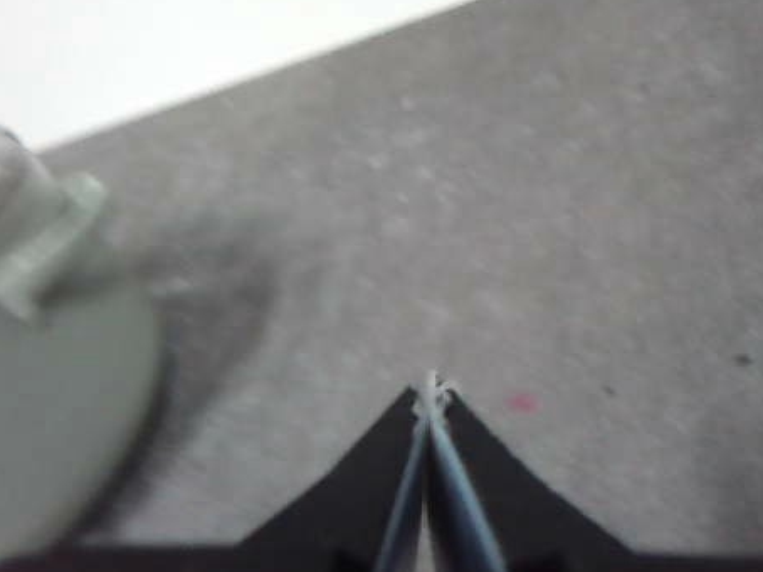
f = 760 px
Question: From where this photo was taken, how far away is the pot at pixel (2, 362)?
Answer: 30.6 cm

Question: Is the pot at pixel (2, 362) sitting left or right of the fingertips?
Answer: left

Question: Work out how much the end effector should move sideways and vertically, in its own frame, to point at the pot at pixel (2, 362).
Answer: 17.4 cm left / 7.8 cm down

